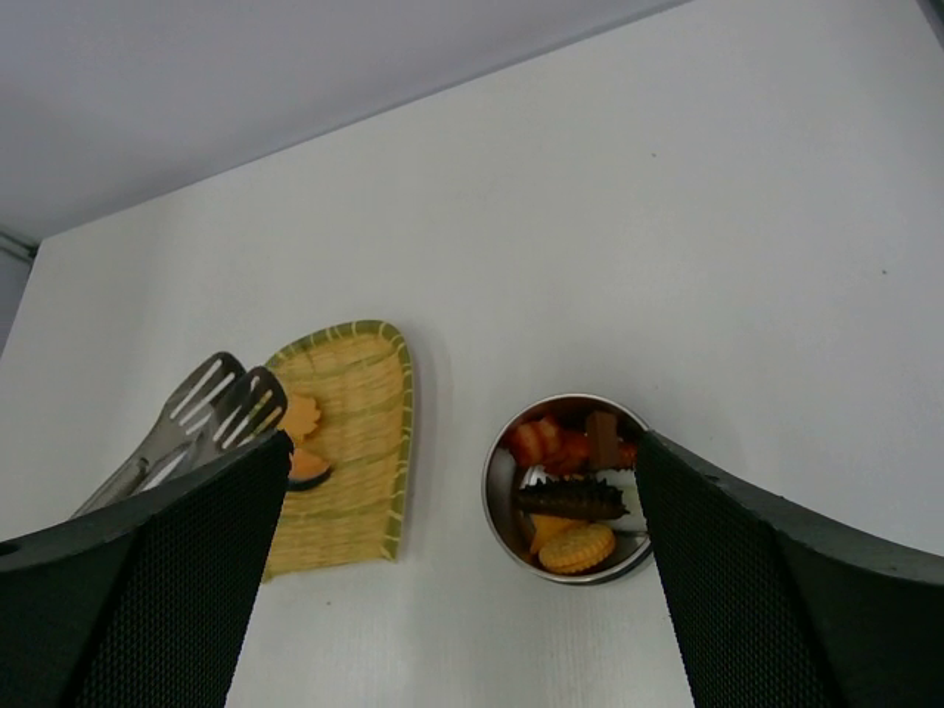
To line the gripper up with the yellow woven tray at (351, 368), it needs to move 10 cm to the left.
The along-axis distance from the fingertips to the yellow woven tray at (351, 368) works out to 25 cm.
